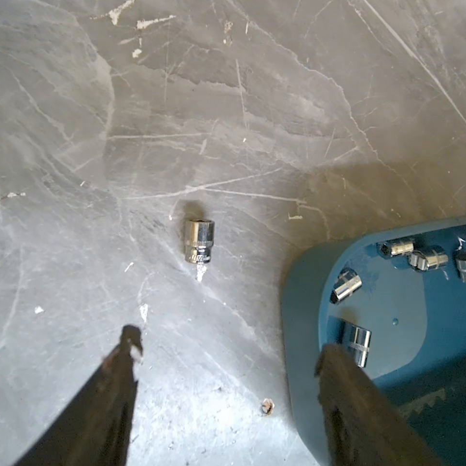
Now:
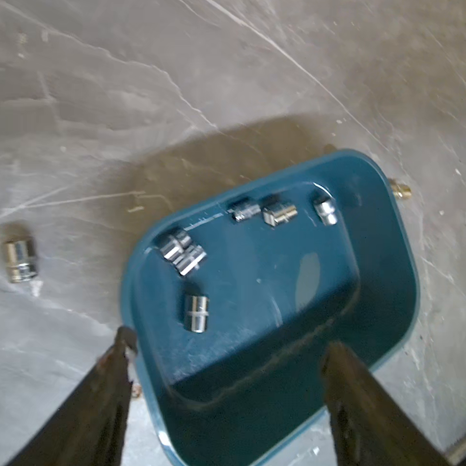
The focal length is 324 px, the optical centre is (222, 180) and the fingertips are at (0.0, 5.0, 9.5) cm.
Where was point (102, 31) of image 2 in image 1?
[293, 35]
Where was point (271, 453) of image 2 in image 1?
out of view
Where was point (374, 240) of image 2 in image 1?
out of view
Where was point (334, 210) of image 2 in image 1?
out of view
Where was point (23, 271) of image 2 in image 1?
[199, 254]
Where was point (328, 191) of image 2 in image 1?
out of view
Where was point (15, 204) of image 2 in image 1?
[196, 184]
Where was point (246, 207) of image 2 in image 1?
[400, 244]
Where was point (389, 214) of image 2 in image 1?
out of view
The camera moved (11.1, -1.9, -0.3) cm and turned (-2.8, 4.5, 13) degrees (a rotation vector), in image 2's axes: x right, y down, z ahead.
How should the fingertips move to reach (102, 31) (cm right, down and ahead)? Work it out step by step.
Match in image 1: (293, 35)
Lens distortion: small
With the camera's turn undone = (293, 35) rotated by (2.8, -4.5, -13) degrees = (232, 8)
Disparity in x = 232 − 102 = 130 px
Pixels from centre = 232 − 222 = 10 px
Depth = (focal length × move right − pixels from centre × move ahead) ÷ disparity = (324 × 11.1 − 10 × (-0.3)) ÷ 130 = (3596.4 − (-3)) ÷ 130 = 3599.4 ÷ 130 = 27.7 cm
Right of the camera ≈ -10.3 cm
Down from the camera ≈ -11.9 cm
Offset = (right, down, depth) − fingertips = (-10.3, -11.9, 27.7) − (0.0, 5.0, 9.5) = (-10.3, -16.9, 18.2) cm
Would closing now pinch that exact spot? no
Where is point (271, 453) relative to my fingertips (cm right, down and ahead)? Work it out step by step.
Match in image 1: out of view, so can't triangulate
Depth by eye ≈ 20.7 cm
Right of the camera ≈ 3.1 cm
Down from the camera ≈ 16.4 cm
Offset = (right, down, depth) − fingertips = (3.1, 16.4, 20.7) − (0.0, 5.0, 9.5) = (3.1, 11.4, 11.2) cm
Would closing now pinch that exact spot? no
